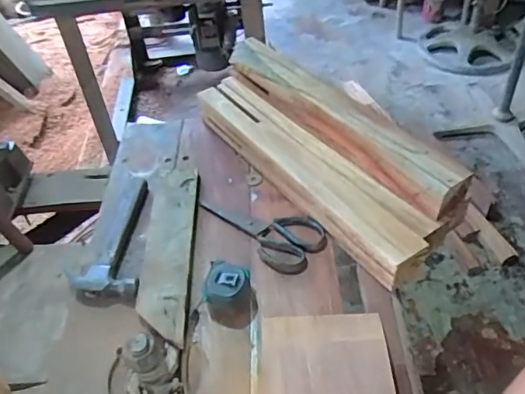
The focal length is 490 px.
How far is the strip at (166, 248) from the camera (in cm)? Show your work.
Opposite edges: (180, 170), (161, 337)
Physical size ≈ 26.4 cm
Apparent size = √((180 − 161)² + (337 − 170)²) = 168 px
Depth = focal length × physical size ÷ apparent size = 490 × 26.4 ÷ 168 = 77.0 cm
